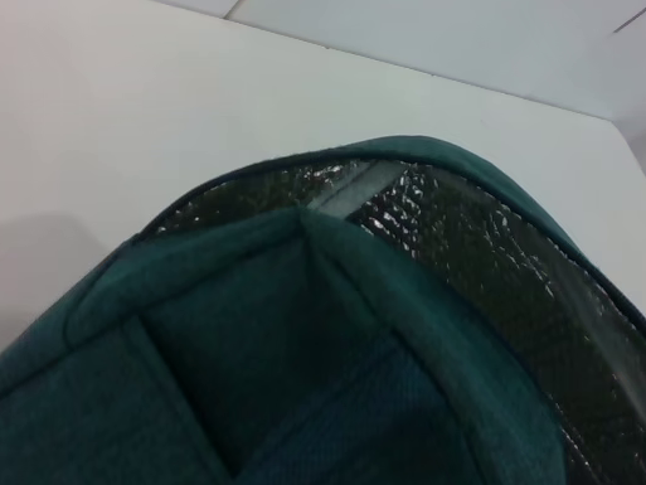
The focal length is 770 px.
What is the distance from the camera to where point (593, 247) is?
725 millimetres

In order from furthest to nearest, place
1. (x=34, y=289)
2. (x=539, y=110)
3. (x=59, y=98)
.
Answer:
(x=539, y=110) → (x=59, y=98) → (x=34, y=289)

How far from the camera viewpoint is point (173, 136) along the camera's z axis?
422mm

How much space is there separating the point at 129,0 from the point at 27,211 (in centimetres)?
16.8

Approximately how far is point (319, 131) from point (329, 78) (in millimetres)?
59

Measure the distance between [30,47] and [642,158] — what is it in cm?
93.2

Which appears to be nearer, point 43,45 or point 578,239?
point 43,45

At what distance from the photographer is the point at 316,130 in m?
0.516

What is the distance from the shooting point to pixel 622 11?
66.9cm

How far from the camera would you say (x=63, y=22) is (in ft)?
1.332

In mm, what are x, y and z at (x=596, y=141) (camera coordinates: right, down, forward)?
(304, -112, 855)

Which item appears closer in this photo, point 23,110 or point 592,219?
point 23,110

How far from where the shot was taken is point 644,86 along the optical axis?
2.774 feet

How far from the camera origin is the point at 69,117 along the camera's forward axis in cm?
38.0

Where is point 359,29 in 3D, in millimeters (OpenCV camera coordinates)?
(27, -156, 561)

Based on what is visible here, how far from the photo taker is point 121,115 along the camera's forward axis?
0.403 m

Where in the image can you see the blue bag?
(315, 406)

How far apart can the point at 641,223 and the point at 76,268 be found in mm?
668
